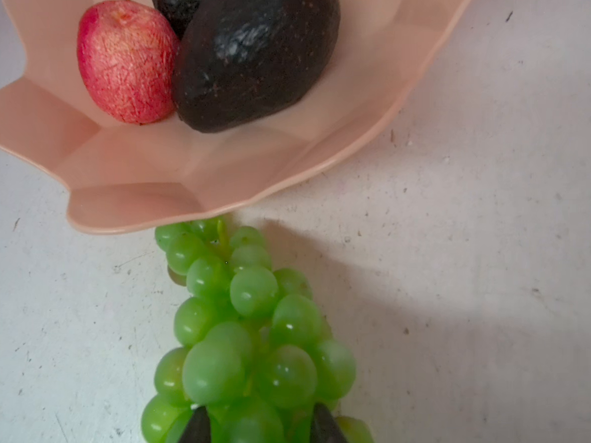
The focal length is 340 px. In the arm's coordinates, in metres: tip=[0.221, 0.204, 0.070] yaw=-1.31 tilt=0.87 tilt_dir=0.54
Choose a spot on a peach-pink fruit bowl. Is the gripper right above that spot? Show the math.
Peach-pink fruit bowl: at (131, 203)
Spot straight below the gripper: (295, 402)
Gap right in the image ≈ -0.055 m
Gap up in the image ≈ 0.074 m
Image right, in the arm's axes = (cos(yaw), sin(yaw)) = (cos(-1.31), sin(-1.31)) = (0.258, -0.966)
Image up, in the arm's axes = (-sin(yaw), cos(yaw)) = (0.966, 0.258)
Move = gap right × image right + gap up × image up = -0.055 × (0.258, -0.966) + 0.074 × (0.966, 0.258) = (0.057, 0.072) m
New position = tip + move = (0.221, 0.204) + (0.057, 0.072) = (0.278, 0.276) m
Distance to move = √(0.057² + 0.072²) = 0.092 m
Lined up (within 0.02 m)? 0.092 ≥ 0.02, so no
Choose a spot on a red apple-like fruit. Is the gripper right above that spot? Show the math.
Red apple-like fruit: at (126, 63)
Spot straight below the gripper: (295, 402)
Gap right in the image ≈ -0.067 m
Gap up in the image ≈ 0.146 m
Image right, in the arm's axes = (cos(yaw), sin(yaw)) = (cos(-1.31), sin(-1.31)) = (0.258, -0.966)
Image up, in the arm's axes = (-sin(yaw), cos(yaw)) = (0.966, 0.258)
Move = gap right × image right + gap up × image up = -0.067 × (0.258, -0.966) + 0.146 × (0.966, 0.258) = (0.124, 0.102) m
New position = tip + move = (0.221, 0.204) + (0.124, 0.102) = (0.345, 0.306) m
Distance to move = √(0.124² + 0.102²) = 0.161 m
Lined up (within 0.02 m)? 0.161 ≥ 0.02, so no
